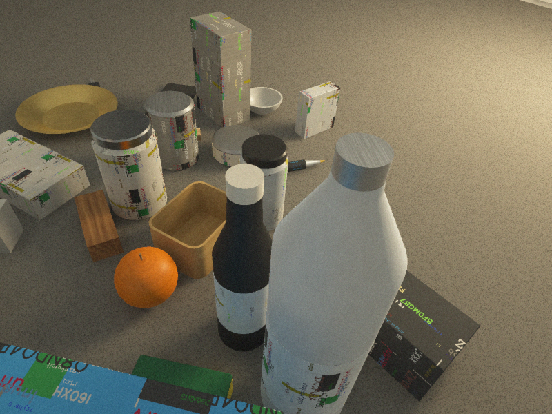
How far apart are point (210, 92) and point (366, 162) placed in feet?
1.954

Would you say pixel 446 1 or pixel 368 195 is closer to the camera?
pixel 368 195

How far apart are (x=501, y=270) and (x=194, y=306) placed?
41.6 centimetres

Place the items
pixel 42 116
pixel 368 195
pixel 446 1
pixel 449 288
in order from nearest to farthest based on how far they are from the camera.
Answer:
pixel 368 195, pixel 449 288, pixel 42 116, pixel 446 1

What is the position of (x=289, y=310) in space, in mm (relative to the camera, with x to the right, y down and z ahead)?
(9, 66, 257)

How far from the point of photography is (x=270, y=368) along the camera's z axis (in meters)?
0.339

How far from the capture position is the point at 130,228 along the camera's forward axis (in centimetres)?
57.1

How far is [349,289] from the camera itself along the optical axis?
0.745ft

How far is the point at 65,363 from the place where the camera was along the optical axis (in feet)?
0.711

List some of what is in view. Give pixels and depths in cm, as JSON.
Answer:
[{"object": "jar", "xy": [129, 163], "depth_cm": 50.6}, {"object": "bottle", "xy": [242, 261], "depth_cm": 34.6}, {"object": "box", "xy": [222, 67], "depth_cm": 67.6}]

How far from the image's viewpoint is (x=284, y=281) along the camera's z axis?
0.245 metres

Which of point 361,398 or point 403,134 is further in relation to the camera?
point 403,134

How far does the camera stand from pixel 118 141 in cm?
48.5

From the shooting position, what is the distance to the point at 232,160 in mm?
666

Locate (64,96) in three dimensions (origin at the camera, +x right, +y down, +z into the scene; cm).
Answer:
(-41.7, -21.7, 79.1)

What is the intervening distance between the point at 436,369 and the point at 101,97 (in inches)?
29.22

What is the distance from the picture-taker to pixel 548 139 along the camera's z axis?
2.637 feet

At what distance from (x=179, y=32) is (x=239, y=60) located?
48.4 centimetres
